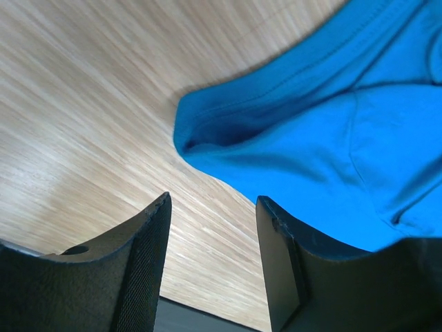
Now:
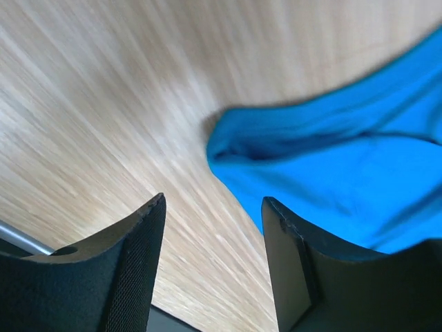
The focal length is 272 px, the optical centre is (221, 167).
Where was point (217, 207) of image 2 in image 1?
[191, 201]
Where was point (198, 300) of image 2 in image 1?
[214, 292]
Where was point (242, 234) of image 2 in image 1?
[230, 225]
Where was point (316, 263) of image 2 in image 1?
on the gripper
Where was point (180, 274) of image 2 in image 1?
[185, 270]
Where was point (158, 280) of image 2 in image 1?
[166, 277]
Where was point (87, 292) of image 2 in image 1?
on the gripper
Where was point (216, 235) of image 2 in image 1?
[203, 229]
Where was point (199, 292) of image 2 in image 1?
[211, 284]
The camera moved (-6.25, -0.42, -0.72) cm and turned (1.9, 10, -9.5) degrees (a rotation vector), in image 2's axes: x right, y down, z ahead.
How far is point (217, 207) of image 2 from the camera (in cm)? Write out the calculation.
Match in image 1: (191, 201)
Lens distortion: small
With the camera's turn undone = (191, 201) rotated by (-1.9, -10, 9.5) degrees = (135, 202)
Shift in x = 135 − 217 = -82 px
Pixels from centre = 135 − 221 = -86 px
Depth = (focal length × move right − pixels from centre × move ahead) / shift = (272 × (-6.25) − (-86) × (-0.72)) / (-82) = (-1700 − 61.92) / (-82) = -1761.92 / (-82) = 21.5 cm
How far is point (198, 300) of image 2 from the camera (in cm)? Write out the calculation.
Match in image 1: (214, 292)
Lens distortion: small
With the camera's turn undone = (214, 292) rotated by (-1.9, -10, 9.5) degrees = (143, 300)
Shift in x = 143 − 198 = -55 px
Pixels from centre = 143 − 221 = -78 px
Depth = (focal length × move right − pixels from centre × move ahead) / shift = (272 × (-6.25) − (-78) × (-0.72)) / (-55) = (-1700 − 56.16) / (-55) = -1756.16 / (-55) = 31.9 cm
